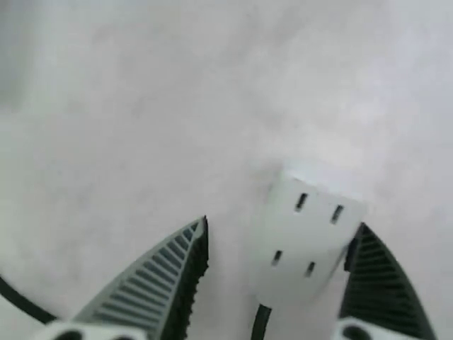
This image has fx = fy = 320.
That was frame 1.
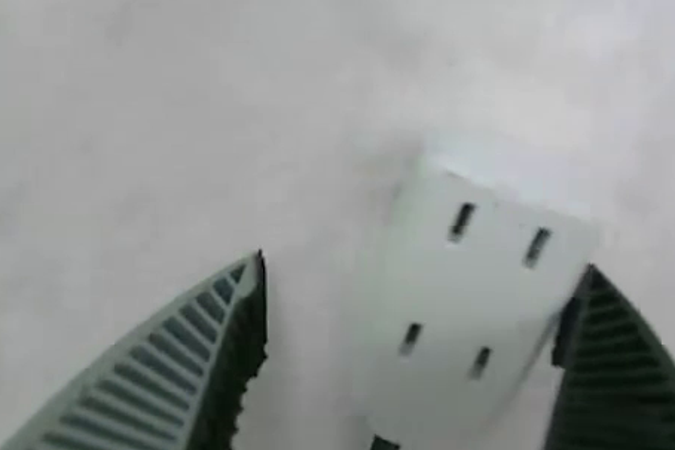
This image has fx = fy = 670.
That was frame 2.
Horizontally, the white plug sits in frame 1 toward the right.
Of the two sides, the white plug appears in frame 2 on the right.
